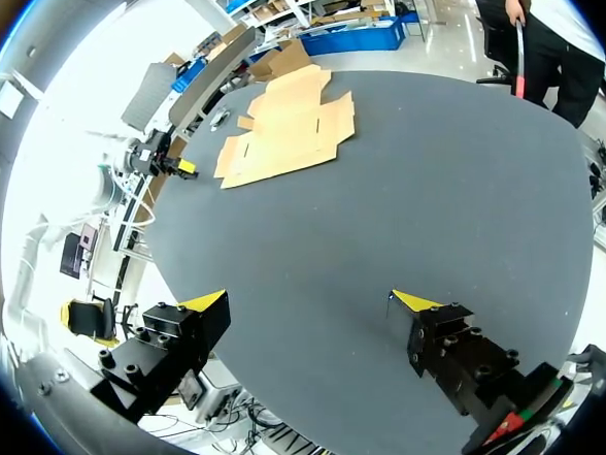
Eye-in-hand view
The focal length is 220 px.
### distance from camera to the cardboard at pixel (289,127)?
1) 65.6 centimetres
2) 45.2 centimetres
2

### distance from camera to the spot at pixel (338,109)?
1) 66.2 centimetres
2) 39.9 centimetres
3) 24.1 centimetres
2

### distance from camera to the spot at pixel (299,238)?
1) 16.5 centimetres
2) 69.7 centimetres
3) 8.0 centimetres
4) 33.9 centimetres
4

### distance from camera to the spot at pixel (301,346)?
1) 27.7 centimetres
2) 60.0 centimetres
1

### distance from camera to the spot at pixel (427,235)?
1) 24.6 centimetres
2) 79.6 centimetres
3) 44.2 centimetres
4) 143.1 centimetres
1

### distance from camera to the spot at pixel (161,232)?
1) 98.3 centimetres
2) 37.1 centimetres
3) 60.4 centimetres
3

